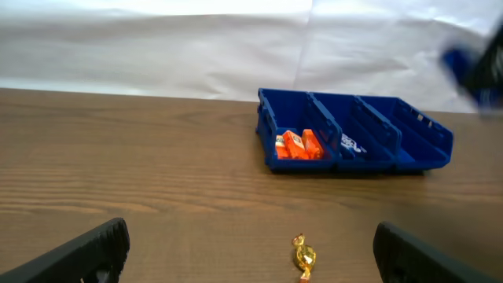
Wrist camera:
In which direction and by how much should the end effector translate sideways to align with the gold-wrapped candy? Right: 5.6 centimetres.
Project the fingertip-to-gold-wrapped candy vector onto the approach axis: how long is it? Approximately 11.3 centimetres.
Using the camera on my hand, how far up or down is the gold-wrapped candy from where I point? Down: 14.9 centimetres.
